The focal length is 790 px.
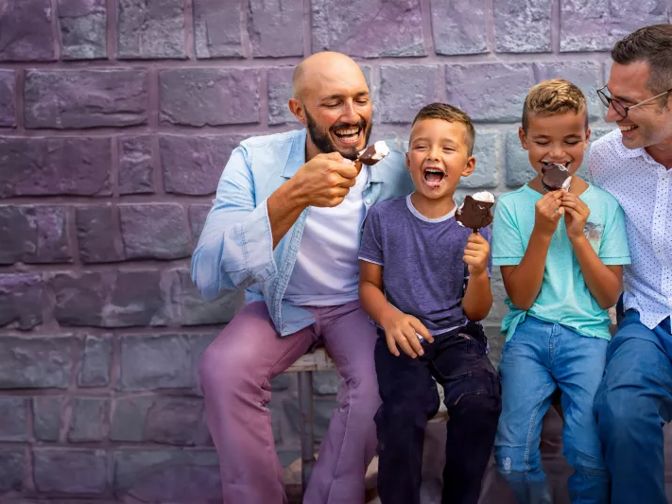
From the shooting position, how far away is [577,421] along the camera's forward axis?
2.50m

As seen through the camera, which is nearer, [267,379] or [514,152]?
[267,379]

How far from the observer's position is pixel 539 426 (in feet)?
8.43

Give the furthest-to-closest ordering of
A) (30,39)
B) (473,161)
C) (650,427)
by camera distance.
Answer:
(30,39)
(473,161)
(650,427)

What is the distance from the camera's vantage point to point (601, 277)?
2.65 m

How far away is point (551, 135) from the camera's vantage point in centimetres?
275

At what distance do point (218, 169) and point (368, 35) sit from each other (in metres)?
0.86

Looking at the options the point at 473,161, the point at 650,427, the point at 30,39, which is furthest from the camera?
the point at 30,39

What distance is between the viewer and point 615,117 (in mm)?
2720

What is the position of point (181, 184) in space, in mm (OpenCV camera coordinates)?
(-673, -293, 3449)

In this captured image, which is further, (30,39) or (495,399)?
(30,39)

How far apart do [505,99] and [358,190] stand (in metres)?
0.88

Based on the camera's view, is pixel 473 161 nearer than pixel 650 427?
No

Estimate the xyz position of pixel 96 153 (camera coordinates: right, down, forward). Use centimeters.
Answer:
(-105, -43, 345)

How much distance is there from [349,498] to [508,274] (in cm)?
93

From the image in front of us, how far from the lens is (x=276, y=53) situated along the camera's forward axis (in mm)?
3389

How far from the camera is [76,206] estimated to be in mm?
3481

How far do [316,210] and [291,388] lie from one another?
97 cm

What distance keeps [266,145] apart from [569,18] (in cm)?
142

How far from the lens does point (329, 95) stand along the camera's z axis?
287 cm

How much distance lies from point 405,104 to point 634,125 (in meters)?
1.03

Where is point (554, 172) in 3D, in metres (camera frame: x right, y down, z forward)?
(0.72, -0.26, 2.64)

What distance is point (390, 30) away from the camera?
3.38 m
